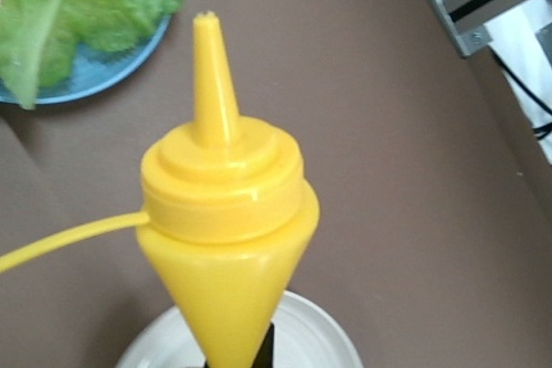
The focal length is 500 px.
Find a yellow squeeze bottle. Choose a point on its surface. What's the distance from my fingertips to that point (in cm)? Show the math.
Where the fingertips would meet: pixel (247, 352), depth ~ 16.4 cm
Yellow squeeze bottle: pixel (232, 208), depth ~ 10.5 cm
Ahead = object depth - fingertip depth = 10.5 - 16.4 = -5.9 cm
Right of the fingertips ~ 0.1 cm
Down from the fingertips ~ -5.2 cm
Straight-line distance = sqrt(ahead**2 + right**2 + down**2) = sqrt((-5.9)**2 + 0.1**2 + (-5.2)**2) = 7.9 cm
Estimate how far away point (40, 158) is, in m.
0.34
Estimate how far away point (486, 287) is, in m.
0.47
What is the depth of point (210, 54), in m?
0.10
